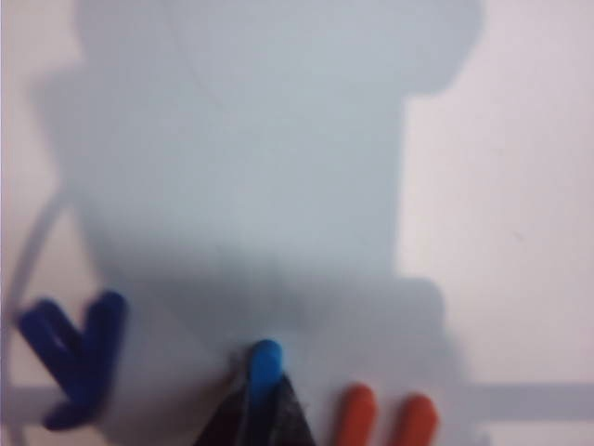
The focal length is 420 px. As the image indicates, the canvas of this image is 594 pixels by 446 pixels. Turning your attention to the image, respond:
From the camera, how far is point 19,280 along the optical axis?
9.6 cm

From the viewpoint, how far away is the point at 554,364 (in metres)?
0.102

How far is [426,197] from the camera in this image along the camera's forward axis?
93 millimetres

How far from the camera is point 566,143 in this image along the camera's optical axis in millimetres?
91

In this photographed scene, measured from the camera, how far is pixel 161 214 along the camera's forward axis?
0.306ft

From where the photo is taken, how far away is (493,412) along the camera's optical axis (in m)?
0.105

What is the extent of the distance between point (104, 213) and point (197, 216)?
0.79 inches

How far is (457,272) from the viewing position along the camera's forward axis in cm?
9.7

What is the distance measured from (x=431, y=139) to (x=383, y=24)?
0.025 m

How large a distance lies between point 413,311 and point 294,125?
0.051m

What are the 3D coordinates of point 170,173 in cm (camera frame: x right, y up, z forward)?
(-2.9, 1.0, 9.1)

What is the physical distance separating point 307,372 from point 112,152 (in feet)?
0.219

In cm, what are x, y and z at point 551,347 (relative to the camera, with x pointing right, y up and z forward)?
(6.0, -3.0, 10.1)

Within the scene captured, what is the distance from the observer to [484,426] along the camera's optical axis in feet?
0.346

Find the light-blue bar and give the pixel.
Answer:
[264,365]
